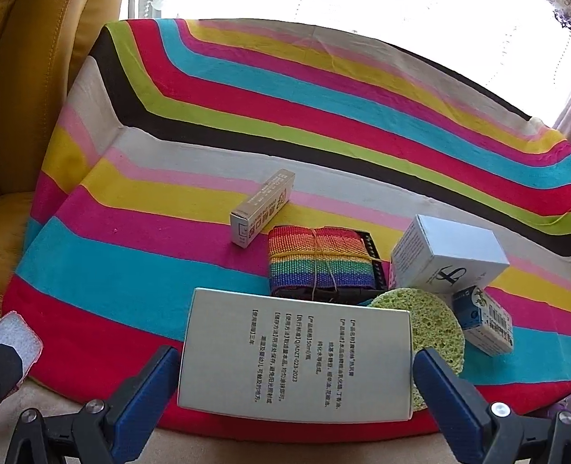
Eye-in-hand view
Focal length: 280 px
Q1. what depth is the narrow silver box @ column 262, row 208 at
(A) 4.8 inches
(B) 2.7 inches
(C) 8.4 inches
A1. C

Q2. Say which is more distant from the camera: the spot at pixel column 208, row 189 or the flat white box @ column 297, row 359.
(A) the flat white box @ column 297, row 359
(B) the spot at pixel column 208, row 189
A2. B

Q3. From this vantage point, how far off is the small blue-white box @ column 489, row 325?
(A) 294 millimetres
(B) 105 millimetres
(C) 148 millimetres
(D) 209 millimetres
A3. C

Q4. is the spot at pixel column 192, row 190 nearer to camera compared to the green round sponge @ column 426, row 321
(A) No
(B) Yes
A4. A

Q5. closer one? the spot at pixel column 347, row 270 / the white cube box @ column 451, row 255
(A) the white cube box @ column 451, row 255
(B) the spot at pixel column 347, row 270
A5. A

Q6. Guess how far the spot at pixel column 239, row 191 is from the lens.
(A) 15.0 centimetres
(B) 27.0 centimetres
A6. B

